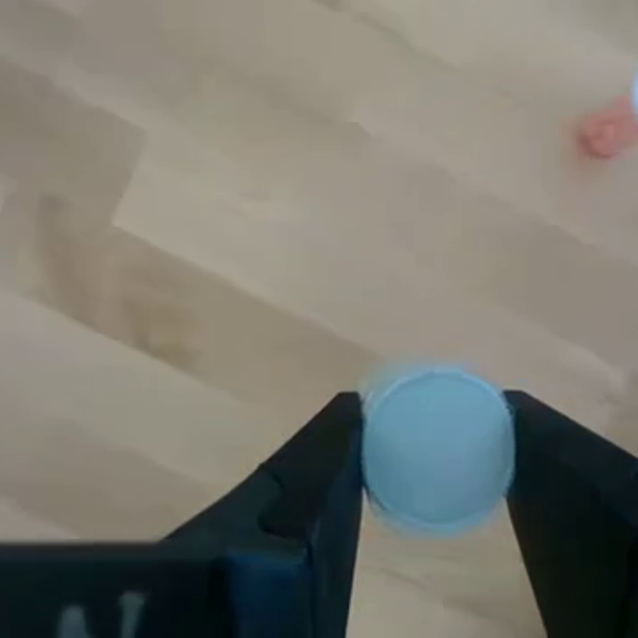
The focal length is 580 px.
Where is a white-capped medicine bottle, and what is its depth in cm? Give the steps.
Pixel: (435, 442)
Endpoints: (437, 365), (437, 532)
Span in pixels = 532 − 365 = 167 px
Actual span ≈ 2.6 cm
Depth = focal length × actual span ÷ span in pixels = 580 × 2.6 ÷ 167 = 9.0 cm
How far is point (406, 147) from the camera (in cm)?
27.8
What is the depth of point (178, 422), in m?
0.277
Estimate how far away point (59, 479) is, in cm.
27.5
